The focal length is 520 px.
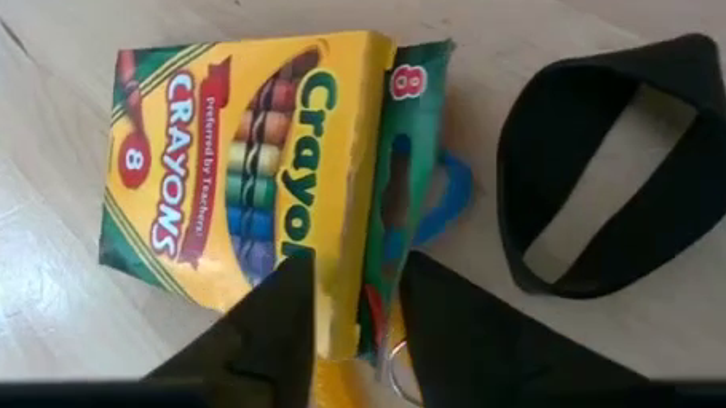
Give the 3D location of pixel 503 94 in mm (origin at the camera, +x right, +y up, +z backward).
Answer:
(31, 25, -119)

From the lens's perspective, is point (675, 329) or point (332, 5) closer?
point (675, 329)

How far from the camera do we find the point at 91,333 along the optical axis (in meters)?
0.182

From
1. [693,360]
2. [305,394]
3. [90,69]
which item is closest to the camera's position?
[305,394]

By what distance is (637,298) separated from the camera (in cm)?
10.9

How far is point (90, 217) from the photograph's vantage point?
7.12 inches

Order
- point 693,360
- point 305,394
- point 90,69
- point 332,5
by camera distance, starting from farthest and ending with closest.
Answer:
point 90,69 → point 332,5 → point 693,360 → point 305,394

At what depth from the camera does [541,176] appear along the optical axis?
0.110 meters

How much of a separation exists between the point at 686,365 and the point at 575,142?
0.156ft

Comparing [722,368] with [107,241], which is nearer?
[722,368]

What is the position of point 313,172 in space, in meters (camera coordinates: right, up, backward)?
(-0.011, 0.007, -0.109)

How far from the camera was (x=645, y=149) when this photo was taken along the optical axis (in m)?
0.106

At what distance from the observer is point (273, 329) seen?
70 mm

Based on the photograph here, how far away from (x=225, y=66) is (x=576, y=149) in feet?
0.269

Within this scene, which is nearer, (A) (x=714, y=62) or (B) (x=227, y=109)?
(A) (x=714, y=62)

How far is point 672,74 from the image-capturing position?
0.315 ft

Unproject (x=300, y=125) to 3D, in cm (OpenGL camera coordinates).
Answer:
(-1.4, 1.7, -11.1)

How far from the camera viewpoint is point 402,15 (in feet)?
0.420

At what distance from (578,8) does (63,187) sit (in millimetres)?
180

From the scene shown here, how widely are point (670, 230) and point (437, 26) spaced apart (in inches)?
2.58

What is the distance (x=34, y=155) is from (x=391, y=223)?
165 mm

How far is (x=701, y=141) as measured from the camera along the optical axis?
0.100m

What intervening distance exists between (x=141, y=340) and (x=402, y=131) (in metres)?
0.123
